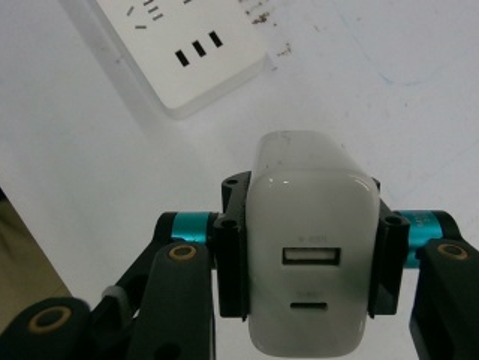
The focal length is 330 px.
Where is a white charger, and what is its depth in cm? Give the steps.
Pixel: (313, 203)
Endpoints: (247, 244), (373, 244)
Size in the image = 373 − 247 = 126 px
Real size ≈ 3.0 cm
Depth = focal length × real size ÷ size in the image = 330 × 3.0 ÷ 126 = 7.9 cm
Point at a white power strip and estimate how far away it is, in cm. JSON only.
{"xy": [193, 44], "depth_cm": 23.2}
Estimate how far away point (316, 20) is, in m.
0.275
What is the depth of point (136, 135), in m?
0.251
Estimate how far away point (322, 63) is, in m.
0.273
